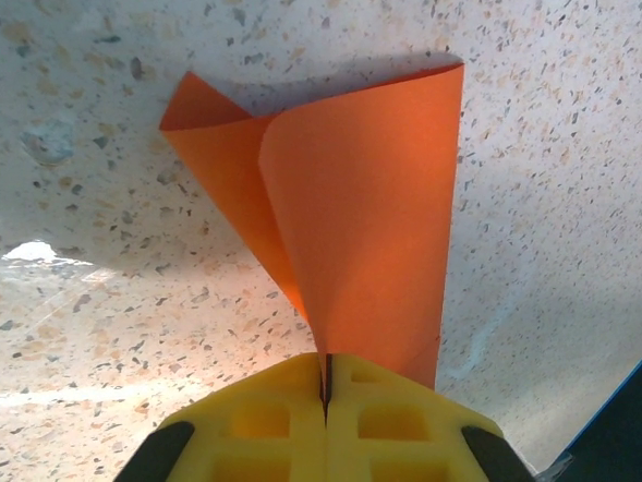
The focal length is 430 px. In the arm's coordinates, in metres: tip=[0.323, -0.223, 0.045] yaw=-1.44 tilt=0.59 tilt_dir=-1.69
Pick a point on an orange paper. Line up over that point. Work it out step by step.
Orange paper: pixel (335, 187)
Going straight down, the gripper lands at: (259, 283)
Gap right in the picture ≈ 0.019 m
Gap up in the picture ≈ 0.029 m
Picture right, in the arm's axes = (cos(yaw), sin(yaw)) = (cos(-1.44), sin(-1.44)) = (0.130, -0.991)
Picture up, in the arm's axes = (-sin(yaw), cos(yaw)) = (0.991, 0.130)
Move = gap right × picture right + gap up × picture up = 0.019 × (0.130, -0.991) + 0.029 × (0.991, 0.130) = (0.031, -0.015) m
Target = tip + move = (0.323, -0.223) + (0.031, -0.015) = (0.354, -0.238) m
Distance to move = √(0.031² + (-0.015)²) = 0.034 m
Already lined up (within 0.02 m)? 0.034 ≥ 0.02, so no
